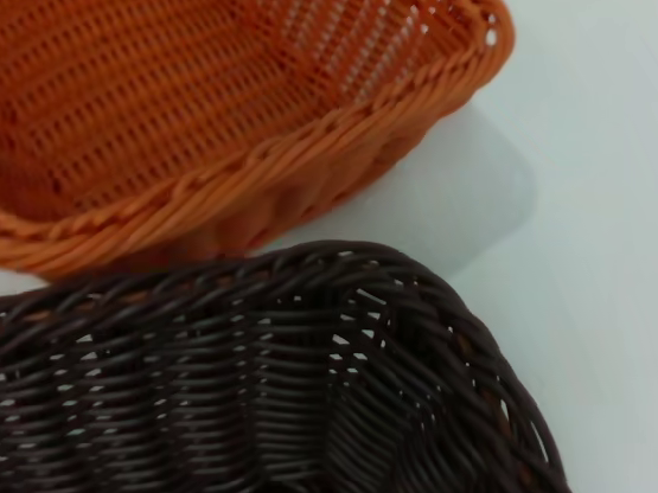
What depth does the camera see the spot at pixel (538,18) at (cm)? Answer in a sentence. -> The camera sees the spot at pixel (538,18) at a depth of 39.0 cm.
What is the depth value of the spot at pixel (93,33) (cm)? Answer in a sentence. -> From where the picture was taken, the spot at pixel (93,33) is about 34.1 cm away.
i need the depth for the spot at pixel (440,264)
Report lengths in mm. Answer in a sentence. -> From the viewpoint of this photo, the spot at pixel (440,264) is 300 mm away.
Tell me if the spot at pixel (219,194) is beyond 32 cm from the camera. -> No.
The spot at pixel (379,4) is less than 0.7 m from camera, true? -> Yes.
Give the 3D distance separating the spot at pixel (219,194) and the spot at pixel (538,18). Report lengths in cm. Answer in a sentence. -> The vector from the spot at pixel (219,194) to the spot at pixel (538,18) has a length of 26.0 cm.
